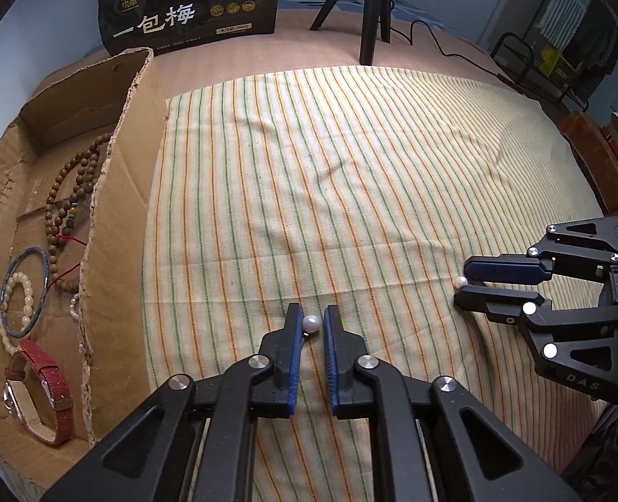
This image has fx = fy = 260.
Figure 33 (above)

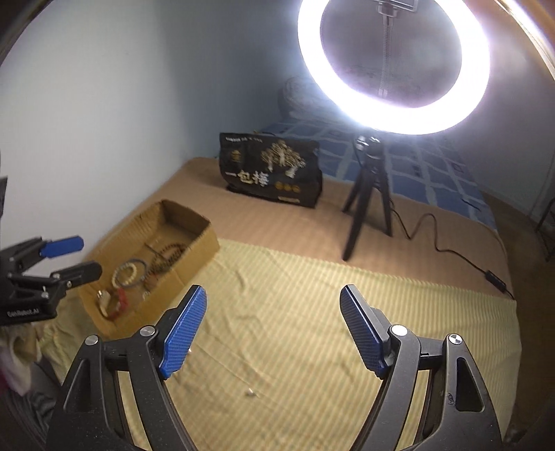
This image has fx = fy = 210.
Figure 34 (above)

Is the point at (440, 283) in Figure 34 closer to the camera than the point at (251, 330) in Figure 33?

No

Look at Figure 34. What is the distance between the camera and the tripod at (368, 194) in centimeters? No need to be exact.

30

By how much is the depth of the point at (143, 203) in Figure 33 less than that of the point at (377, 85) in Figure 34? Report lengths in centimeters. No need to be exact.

8

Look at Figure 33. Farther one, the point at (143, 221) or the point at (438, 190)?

point at (438, 190)

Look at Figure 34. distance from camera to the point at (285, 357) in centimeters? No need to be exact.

24

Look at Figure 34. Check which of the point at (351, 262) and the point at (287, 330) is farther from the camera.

point at (351, 262)

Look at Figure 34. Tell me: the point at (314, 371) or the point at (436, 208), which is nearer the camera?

point at (314, 371)

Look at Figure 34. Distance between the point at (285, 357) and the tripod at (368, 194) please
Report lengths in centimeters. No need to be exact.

26

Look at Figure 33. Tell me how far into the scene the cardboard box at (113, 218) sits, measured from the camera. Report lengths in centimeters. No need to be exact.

8

